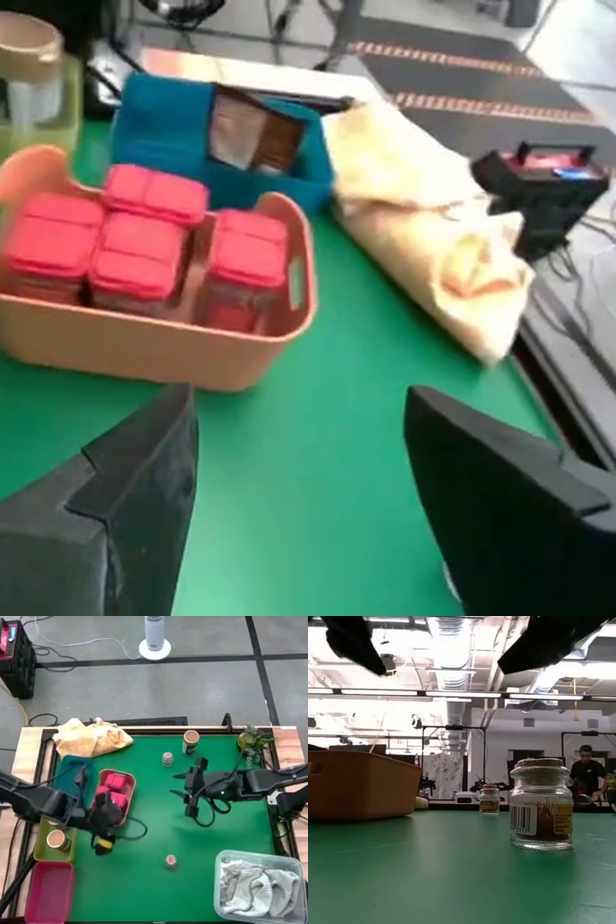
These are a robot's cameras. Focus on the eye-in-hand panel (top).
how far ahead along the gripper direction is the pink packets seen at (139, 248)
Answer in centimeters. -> Roughly 22.1 centimeters.
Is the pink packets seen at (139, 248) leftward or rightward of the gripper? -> Left.
